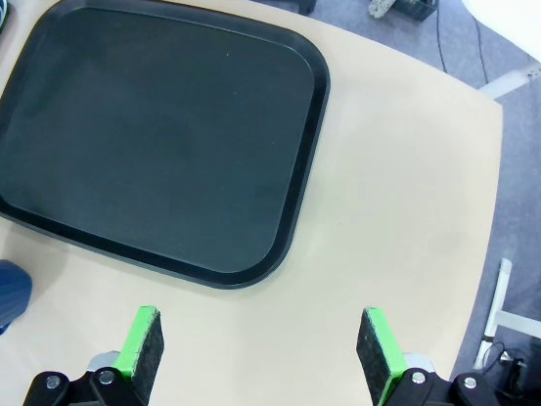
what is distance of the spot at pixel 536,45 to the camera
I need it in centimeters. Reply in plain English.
Looks like 40.8 centimetres.

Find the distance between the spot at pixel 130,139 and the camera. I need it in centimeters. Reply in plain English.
It's about 32.3 centimetres away.

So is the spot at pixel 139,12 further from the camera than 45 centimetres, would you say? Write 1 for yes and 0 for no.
0

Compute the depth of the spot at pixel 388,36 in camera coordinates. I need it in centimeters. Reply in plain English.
133.8 centimetres.

